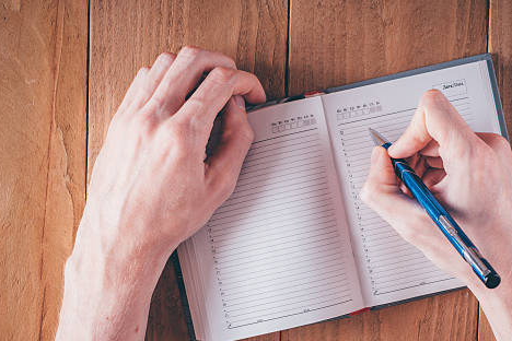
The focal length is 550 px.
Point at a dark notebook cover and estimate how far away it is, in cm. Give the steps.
Position in the image: (341, 89)
Edges: (190, 328), (489, 56)
Size in the image = sqrt((489 - 190)^2 + (328 - 56)^2) = 404 px
Real size ≈ 34.6 cm
Distance = focal length * real size / size in the image = 550 * 34.6 / 404 = 47.1 cm
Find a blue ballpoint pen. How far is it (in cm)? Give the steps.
Position in the image: (441, 218)
Edges: (369, 128), (496, 285)
Size in the image = sqrt((496 - 369)^2 + (285 - 128)^2) = 202 px
Real size ≈ 13.3 cm
Distance = focal length * real size / size in the image = 550 * 13.3 / 202 = 36.2 cm
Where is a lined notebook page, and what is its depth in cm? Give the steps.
Position in the image: (353, 164)
Edges: (373, 304), (417, 74)
Size in the image = sqrt((417 - 373)^2 + (304 - 74)^2) = 234 px
Real size ≈ 19.7 cm
Distance = focal length * real size / size in the image = 550 * 19.7 / 234 = 46.3 cm
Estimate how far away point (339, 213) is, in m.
0.465
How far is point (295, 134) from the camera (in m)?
0.462
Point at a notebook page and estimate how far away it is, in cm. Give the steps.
Position in the image: (277, 233)
Edges: (255, 333), (307, 100)
Size in the image = sqrt((307 - 255)^2 + (333 - 100)^2) = 239 px
Real size ≈ 20.1 cm
Distance = focal length * real size / size in the image = 550 * 20.1 / 239 = 46.3 cm
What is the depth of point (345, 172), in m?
0.465
